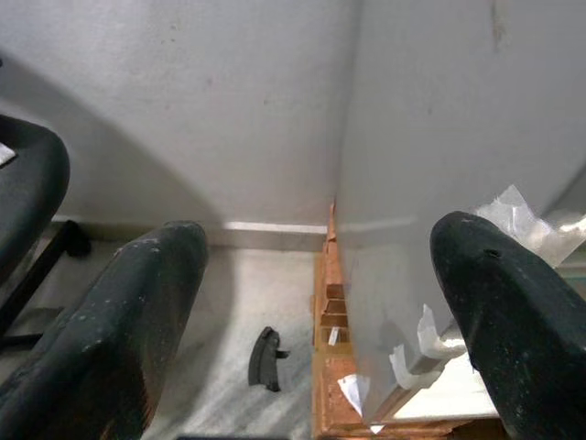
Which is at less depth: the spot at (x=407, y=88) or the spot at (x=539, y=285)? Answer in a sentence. I'd say the spot at (x=539, y=285).
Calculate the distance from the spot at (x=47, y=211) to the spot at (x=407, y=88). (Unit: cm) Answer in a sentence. It comes to 43.6 cm.
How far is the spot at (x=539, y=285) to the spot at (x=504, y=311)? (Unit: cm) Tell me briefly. 0.8 cm
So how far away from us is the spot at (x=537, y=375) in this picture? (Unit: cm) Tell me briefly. 6.0 cm from the camera.
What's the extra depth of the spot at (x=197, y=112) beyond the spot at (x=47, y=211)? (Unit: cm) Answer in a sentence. Depth difference is 17.6 cm.
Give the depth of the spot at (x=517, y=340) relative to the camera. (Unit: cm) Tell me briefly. Roughly 6.5 cm.
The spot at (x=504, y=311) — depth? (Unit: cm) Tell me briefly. 6.8 cm, roughly.
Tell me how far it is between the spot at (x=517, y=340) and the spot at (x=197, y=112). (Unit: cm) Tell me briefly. Around 63.7 cm, point to point.
